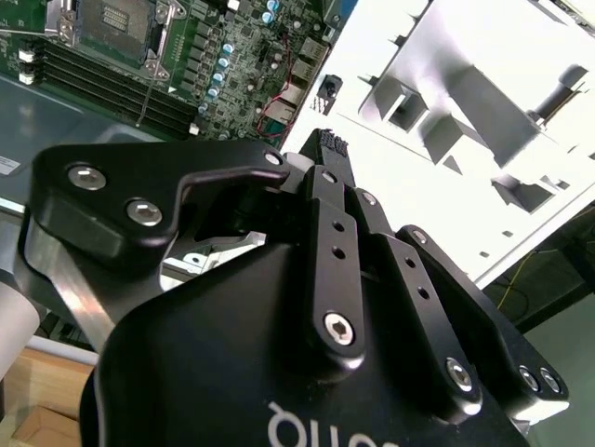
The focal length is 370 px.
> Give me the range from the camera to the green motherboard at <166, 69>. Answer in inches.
12.7
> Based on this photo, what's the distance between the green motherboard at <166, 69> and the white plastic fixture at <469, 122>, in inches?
11.2
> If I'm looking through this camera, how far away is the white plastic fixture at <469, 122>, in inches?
13.9
